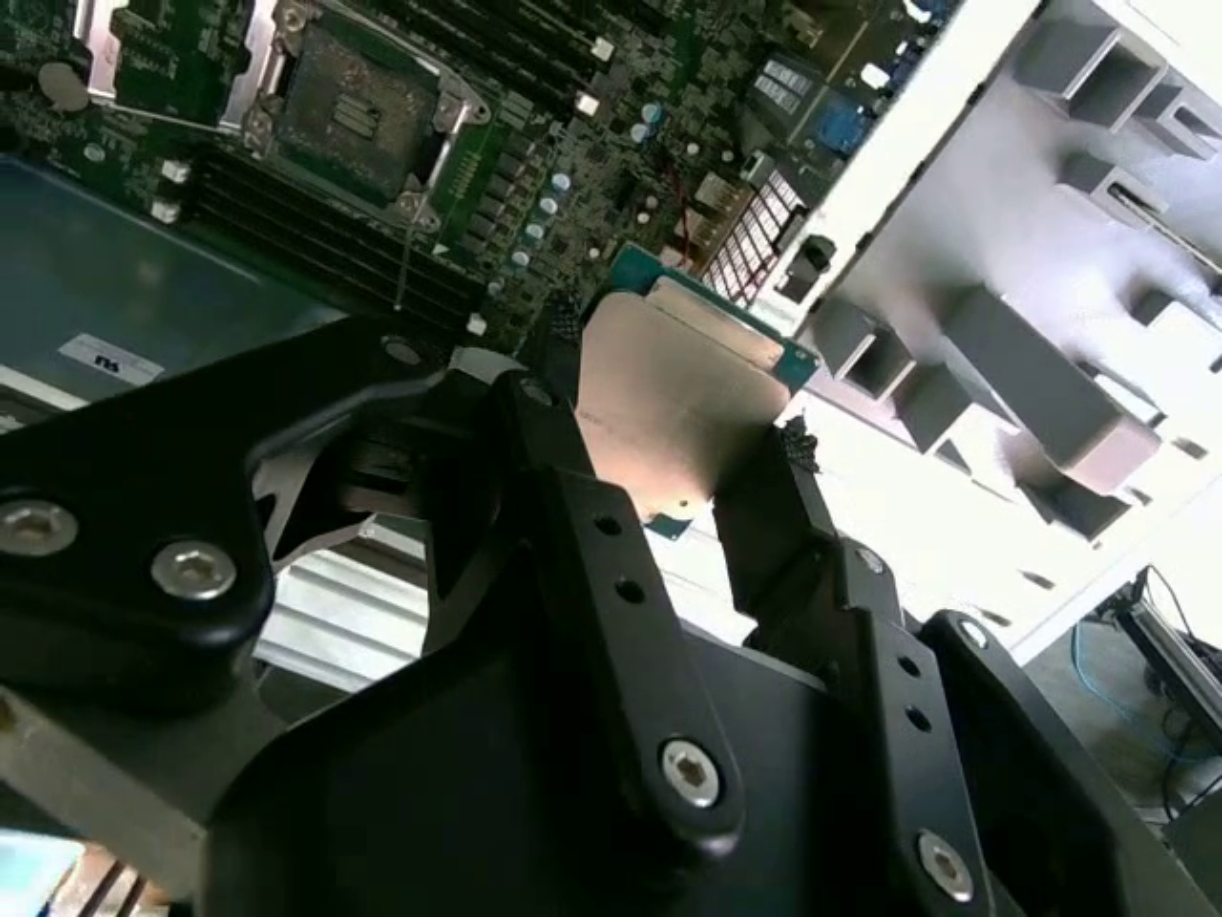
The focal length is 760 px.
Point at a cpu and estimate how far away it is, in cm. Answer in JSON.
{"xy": [680, 390], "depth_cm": 14.6}
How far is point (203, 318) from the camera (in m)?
0.324
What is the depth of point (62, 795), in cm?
6.1
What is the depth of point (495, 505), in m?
0.099
